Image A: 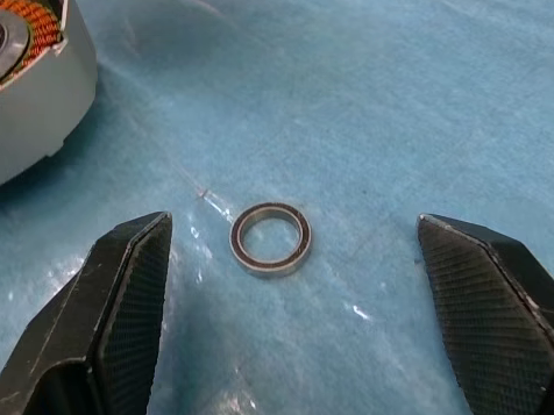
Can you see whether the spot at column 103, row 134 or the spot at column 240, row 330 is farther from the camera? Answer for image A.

the spot at column 103, row 134

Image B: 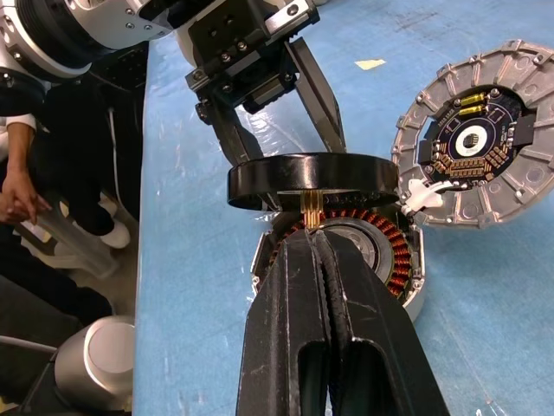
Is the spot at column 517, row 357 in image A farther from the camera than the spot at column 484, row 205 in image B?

no

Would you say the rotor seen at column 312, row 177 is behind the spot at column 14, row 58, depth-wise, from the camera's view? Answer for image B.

no

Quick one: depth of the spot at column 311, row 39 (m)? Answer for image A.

around 0.170 m

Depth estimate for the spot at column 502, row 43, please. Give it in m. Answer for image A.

around 0.161 m

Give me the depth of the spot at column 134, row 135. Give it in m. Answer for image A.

around 0.143 m

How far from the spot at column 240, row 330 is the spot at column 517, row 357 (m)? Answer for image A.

around 0.055 m

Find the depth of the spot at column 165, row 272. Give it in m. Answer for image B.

around 0.268 m

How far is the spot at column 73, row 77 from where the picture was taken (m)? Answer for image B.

around 0.268 m

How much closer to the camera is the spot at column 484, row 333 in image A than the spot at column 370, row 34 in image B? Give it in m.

0.356 m

